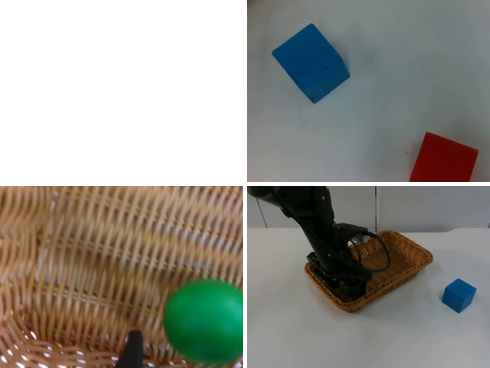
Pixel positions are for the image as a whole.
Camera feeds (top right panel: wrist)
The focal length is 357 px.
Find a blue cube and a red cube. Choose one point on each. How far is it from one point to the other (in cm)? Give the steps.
Blue cube: at (311, 63), depth ≈ 34.1 cm
Red cube: at (444, 167), depth ≈ 30.9 cm
Difference in the image plane ≈ 15.5 cm
Depth difference = 34.1 - 30.9 = 3.2 cm
Distance = √(difference in the image plane² + depth difference²) = √(15.5² + 3.2²) = 15.8 cm
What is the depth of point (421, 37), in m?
0.395
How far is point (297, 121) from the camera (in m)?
0.377
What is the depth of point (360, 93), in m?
0.382
